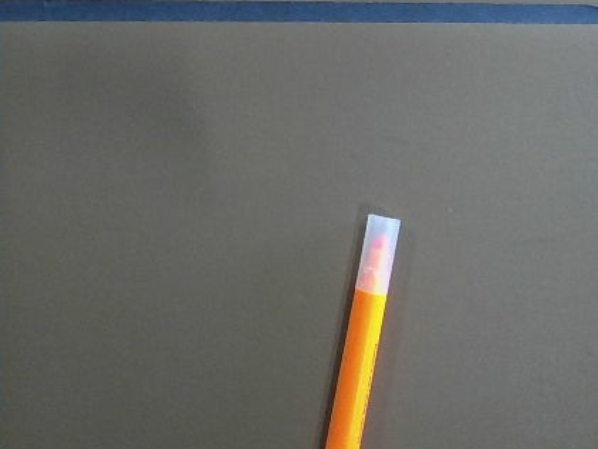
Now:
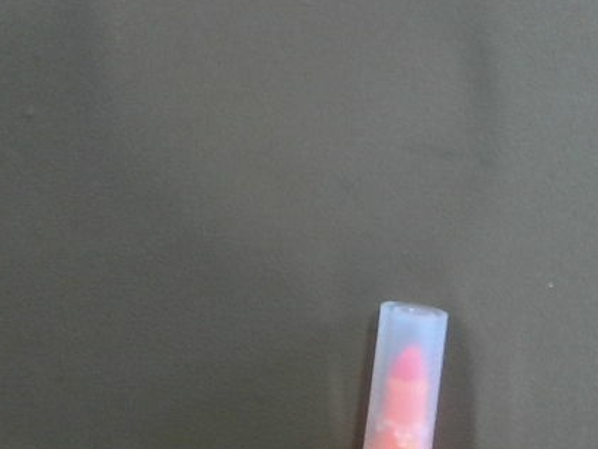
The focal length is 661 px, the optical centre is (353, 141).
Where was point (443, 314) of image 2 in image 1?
[399, 220]
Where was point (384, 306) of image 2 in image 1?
[369, 215]
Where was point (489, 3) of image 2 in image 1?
[429, 69]
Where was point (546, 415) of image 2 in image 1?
[445, 273]
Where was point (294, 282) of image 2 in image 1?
[325, 202]
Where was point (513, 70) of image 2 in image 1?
[439, 103]
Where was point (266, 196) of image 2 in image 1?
[313, 158]
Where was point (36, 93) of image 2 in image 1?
[197, 98]
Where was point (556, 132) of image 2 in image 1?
[458, 135]
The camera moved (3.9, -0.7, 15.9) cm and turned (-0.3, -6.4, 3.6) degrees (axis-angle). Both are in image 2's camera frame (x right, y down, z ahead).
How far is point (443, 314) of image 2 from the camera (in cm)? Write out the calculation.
In image 1: (399, 220)
Lens distortion: small
Without the rotation = (399, 220) rotated by (0.3, 6.4, -3.6) degrees = (479, 212)
Disparity in y = 212 − 314 = -102 px
Pixels from centre = 212 − 141 = 71 px
Depth = (focal length × move down − pixels from centre × move ahead) ÷ disparity = (661 × (-0.7) − 71 × 15.9) ÷ (-102) = (-462.7 − 1128.9) ÷ (-102) = -1591.6 ÷ (-102) = 15.6 cm
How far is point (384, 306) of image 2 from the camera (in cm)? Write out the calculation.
In image 1: (369, 215)
Lens distortion: small
Without the rotation = (369, 215) rotated by (0.3, 6.4, -3.6) degrees = (448, 209)
Disparity in y = 209 − 306 = -97 px
Pixels from centre = 209 − 141 = 68 px
Depth = (focal length × move down − pixels from centre × move ahead) ÷ disparity = (661 × (-0.7) − 68 × 15.9) ÷ (-97) = (-462.7 − 1081.2) ÷ (-97) = -1543.9 ÷ (-97) = 15.9 cm
